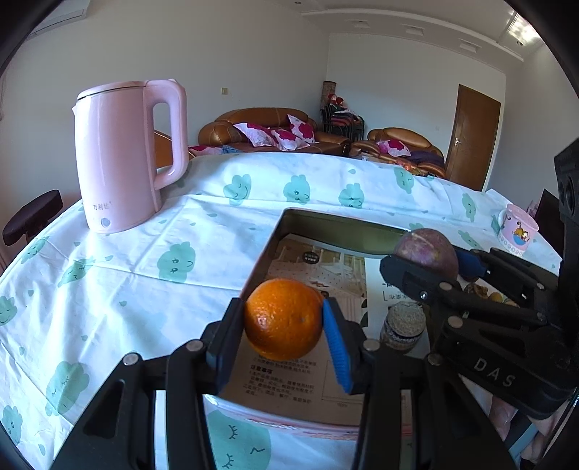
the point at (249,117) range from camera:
228.5 cm
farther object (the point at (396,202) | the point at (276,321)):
The point at (396,202)
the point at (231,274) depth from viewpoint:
21.4 cm
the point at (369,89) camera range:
311.9 cm
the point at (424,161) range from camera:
264.5 cm
